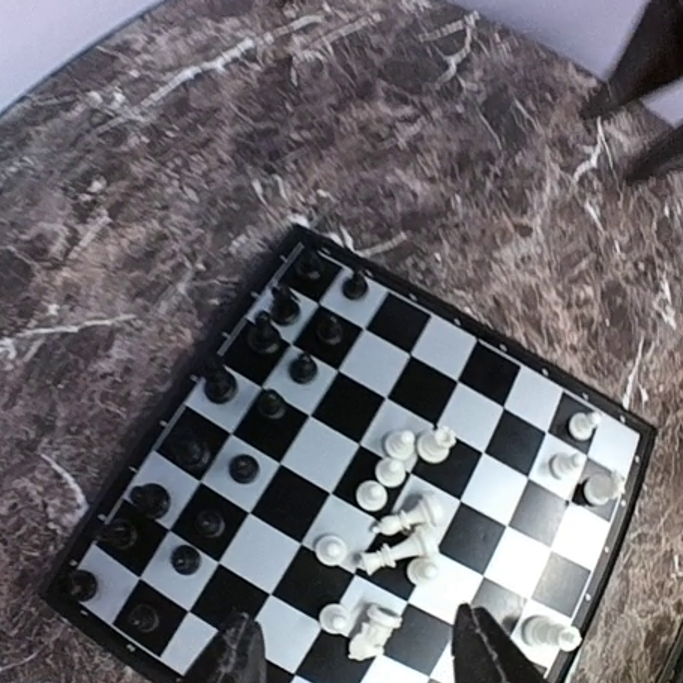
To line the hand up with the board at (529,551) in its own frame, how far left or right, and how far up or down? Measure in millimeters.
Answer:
Move 100 mm right and 119 mm down.
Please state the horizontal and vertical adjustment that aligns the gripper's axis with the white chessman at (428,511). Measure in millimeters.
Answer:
Shift 38 mm right and 86 mm down.
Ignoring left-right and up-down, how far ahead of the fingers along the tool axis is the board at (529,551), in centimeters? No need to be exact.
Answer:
Around 14 cm forward.
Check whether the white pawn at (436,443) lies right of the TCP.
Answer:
yes
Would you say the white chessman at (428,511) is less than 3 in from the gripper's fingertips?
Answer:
no
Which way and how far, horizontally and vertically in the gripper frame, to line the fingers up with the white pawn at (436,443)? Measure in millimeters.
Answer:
Go 43 mm right and 61 mm down.
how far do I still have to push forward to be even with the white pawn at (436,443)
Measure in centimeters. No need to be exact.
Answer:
16 cm or so.
